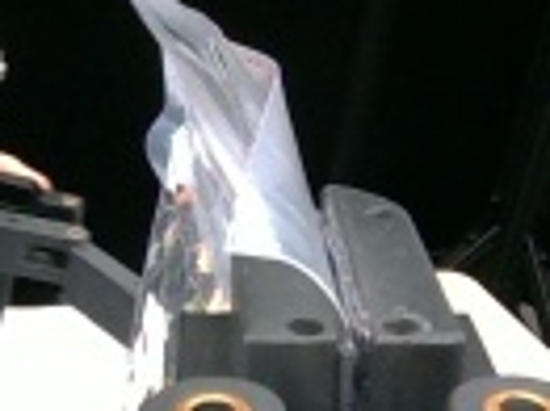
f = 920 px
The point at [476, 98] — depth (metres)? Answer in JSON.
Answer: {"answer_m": 1.65}
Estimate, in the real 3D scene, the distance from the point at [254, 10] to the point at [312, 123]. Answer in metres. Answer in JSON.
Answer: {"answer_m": 0.24}
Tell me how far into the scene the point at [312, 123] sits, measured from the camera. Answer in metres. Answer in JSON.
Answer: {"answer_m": 1.53}
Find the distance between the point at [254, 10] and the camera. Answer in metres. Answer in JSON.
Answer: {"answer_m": 1.37}
